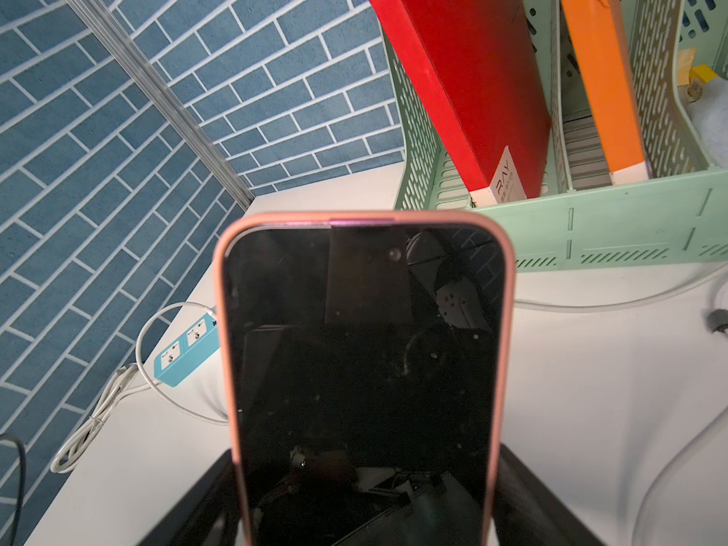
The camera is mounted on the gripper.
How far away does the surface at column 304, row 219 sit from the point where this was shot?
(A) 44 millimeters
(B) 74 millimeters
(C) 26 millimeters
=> B
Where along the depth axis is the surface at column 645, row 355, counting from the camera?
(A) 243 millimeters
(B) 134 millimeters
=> A
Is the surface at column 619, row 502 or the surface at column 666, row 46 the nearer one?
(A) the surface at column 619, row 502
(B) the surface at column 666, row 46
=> A
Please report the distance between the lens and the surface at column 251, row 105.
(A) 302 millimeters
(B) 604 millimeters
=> B
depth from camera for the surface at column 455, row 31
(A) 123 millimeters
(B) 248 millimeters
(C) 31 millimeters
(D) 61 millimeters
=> B
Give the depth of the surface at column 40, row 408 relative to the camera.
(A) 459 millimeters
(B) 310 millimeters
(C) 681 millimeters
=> A
